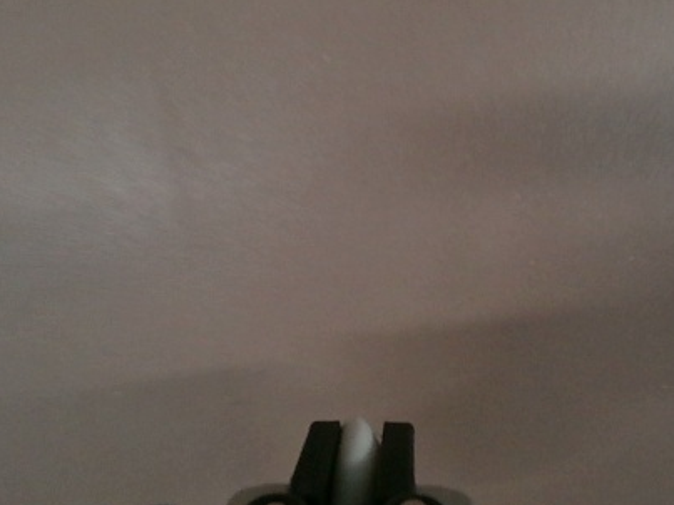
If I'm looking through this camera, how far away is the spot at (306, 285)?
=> Approx. 22.5 cm
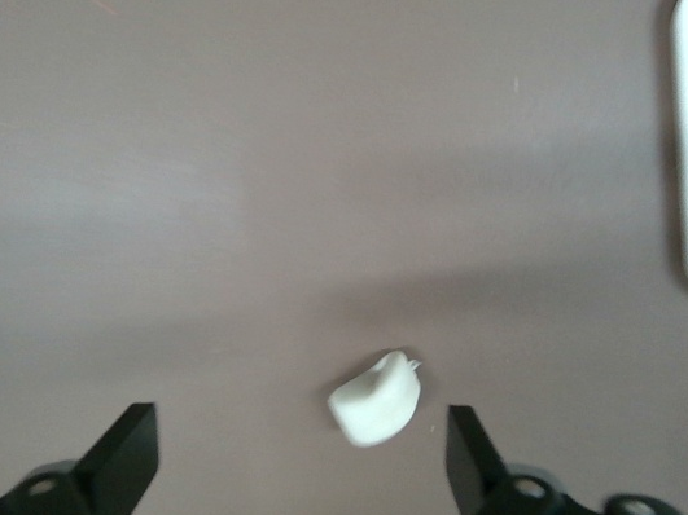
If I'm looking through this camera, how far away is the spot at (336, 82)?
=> Approx. 31.3 cm
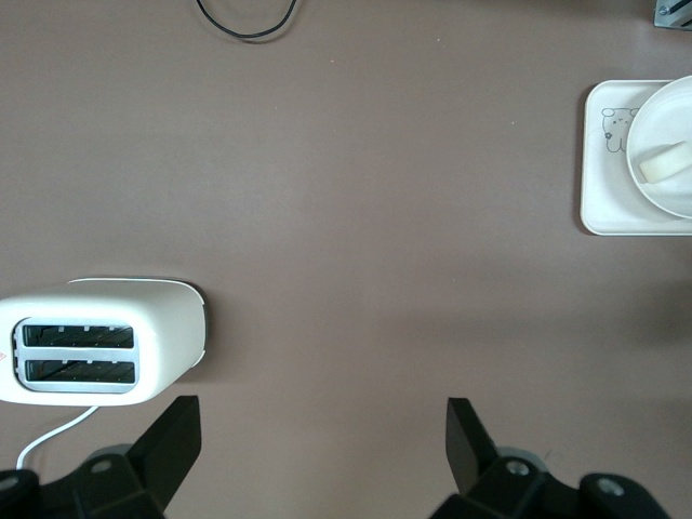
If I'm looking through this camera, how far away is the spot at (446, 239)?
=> Approx. 62.6 cm
